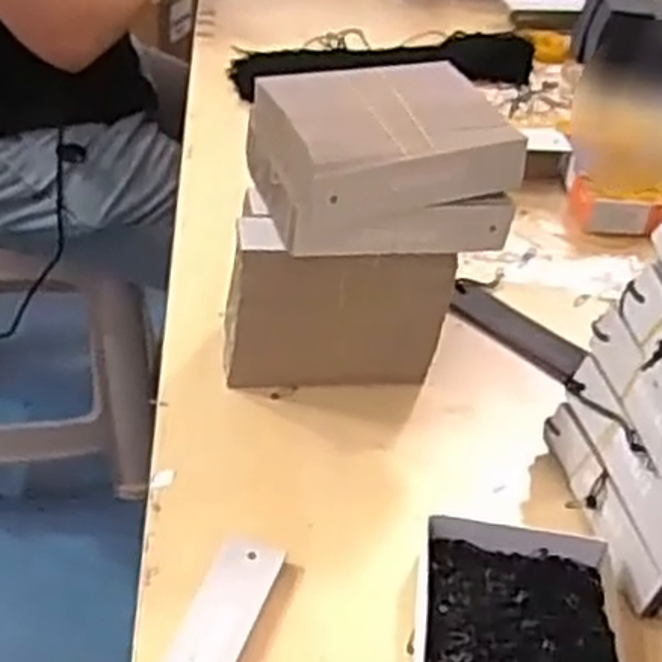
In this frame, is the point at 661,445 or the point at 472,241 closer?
the point at 661,445

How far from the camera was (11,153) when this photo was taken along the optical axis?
1.08 metres

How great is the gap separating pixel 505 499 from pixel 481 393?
8.8 centimetres

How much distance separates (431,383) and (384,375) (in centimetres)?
3.2

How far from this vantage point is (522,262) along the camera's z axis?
75.2 centimetres

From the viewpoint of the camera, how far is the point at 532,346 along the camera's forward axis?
68.0 cm

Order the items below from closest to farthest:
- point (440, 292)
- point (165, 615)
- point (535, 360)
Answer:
point (165, 615)
point (440, 292)
point (535, 360)

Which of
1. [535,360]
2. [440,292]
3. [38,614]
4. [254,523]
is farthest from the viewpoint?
[38,614]

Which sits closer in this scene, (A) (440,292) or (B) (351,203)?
(B) (351,203)

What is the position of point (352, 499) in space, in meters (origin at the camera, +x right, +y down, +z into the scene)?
(0.012, 0.095, 0.567)

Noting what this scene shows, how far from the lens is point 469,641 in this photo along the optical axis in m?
0.48

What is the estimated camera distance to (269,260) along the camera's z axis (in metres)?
0.57

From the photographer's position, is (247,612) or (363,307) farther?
(363,307)

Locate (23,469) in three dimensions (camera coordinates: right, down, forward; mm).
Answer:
(-441, 198, 1444)

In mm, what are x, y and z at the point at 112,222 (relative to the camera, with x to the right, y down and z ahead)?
(-237, -117, 1097)

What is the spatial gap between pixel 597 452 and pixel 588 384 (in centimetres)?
3.8

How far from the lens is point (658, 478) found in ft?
1.65

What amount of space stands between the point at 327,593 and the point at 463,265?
30.9 cm

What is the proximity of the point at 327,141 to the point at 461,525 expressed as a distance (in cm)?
21.3

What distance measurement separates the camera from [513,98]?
95.5 centimetres

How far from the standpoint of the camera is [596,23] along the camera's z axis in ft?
3.36

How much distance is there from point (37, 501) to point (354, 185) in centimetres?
105.7

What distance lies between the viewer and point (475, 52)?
3.260ft
